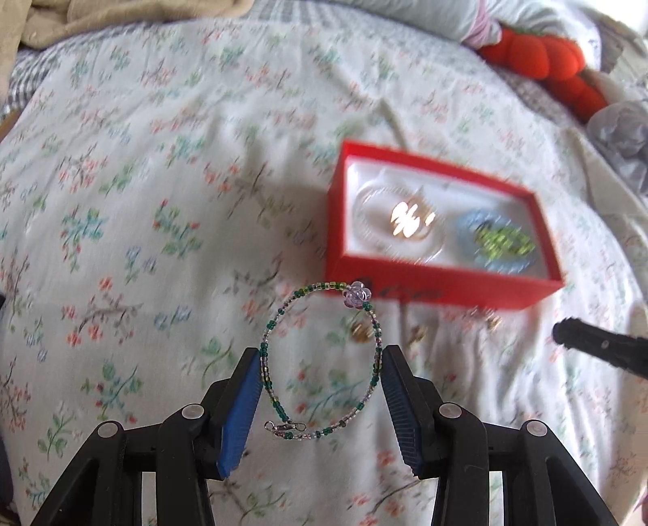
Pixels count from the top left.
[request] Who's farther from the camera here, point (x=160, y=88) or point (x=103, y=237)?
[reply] point (x=160, y=88)
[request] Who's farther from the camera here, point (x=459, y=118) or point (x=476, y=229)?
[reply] point (x=459, y=118)
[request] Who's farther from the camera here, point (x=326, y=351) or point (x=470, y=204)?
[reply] point (x=470, y=204)
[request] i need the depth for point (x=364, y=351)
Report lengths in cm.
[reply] 18.9
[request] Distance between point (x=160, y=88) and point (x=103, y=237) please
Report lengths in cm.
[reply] 24.0
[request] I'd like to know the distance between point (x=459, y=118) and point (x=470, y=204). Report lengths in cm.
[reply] 24.5
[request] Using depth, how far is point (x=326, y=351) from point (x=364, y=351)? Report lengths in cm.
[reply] 2.5
